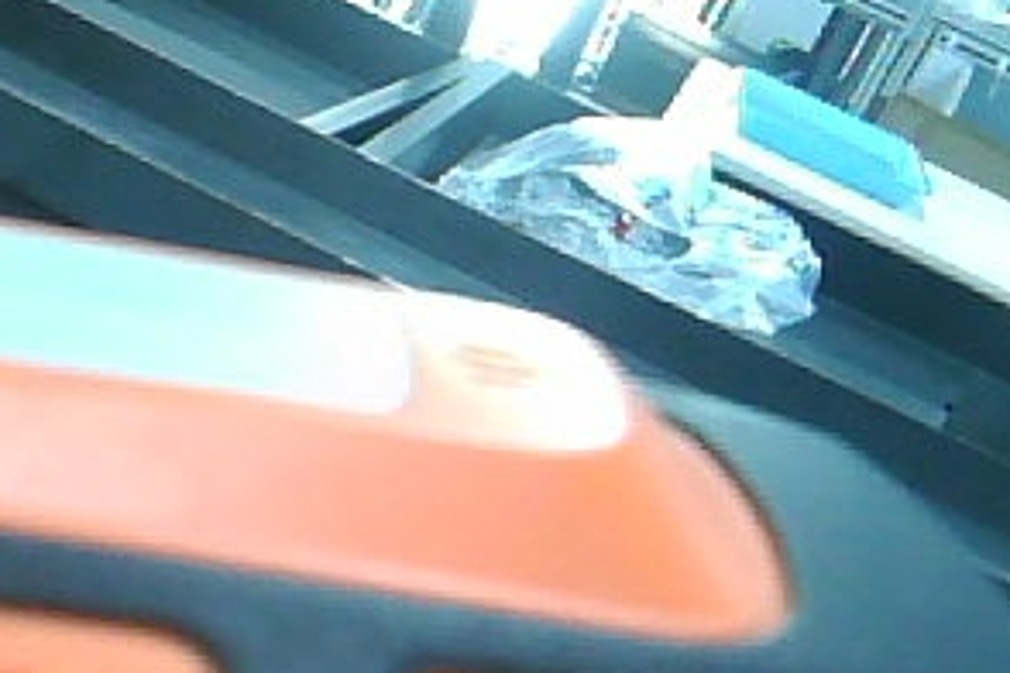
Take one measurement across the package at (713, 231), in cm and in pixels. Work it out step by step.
True size ≈ 27.5 cm
Opposite edges: (522, 141), (817, 281)
Size in pixels = √((817 - 522)² + (281 - 141)²) = 327 px
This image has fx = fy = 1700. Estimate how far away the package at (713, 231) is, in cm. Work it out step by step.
Depth = focal length × true size / size in pixels = 1700 × 27.5 / 327 = 143.0 cm
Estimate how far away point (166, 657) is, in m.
0.06
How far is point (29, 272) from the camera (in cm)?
9.2
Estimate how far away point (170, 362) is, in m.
0.08
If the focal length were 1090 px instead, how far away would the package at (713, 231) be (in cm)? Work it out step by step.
Depth = focal length × true size / size in pixels = 1090 × 27.5 / 327 = 91.7 cm
